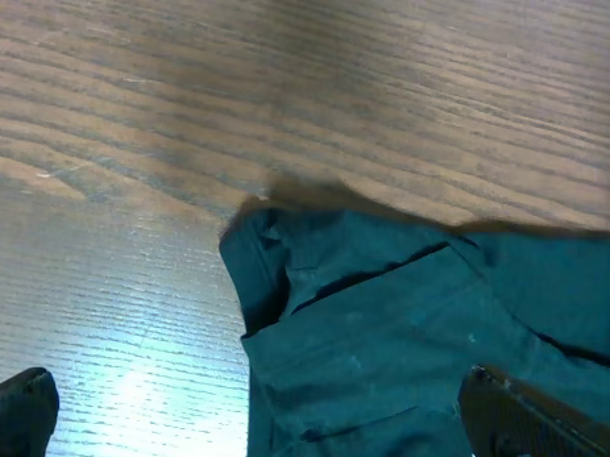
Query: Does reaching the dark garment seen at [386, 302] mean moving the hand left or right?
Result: right
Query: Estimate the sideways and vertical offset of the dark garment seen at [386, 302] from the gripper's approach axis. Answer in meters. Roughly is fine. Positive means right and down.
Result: [0.07, 0.06]
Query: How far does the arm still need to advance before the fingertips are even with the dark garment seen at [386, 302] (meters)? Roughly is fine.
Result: 0.12
